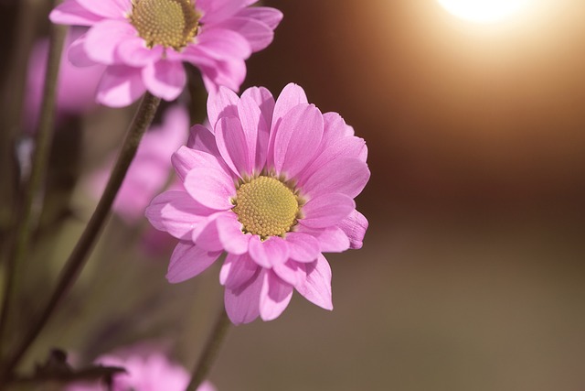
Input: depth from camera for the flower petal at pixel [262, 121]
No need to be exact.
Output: Approximately 23 cm.
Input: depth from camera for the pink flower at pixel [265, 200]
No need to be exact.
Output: Approximately 23 cm.
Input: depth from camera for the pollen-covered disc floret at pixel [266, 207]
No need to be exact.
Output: Approximately 23 cm.
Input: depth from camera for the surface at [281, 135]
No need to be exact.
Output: Approximately 23 cm.
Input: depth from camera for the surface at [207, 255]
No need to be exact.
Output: Approximately 22 cm.
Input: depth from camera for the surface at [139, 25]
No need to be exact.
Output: Approximately 23 cm.
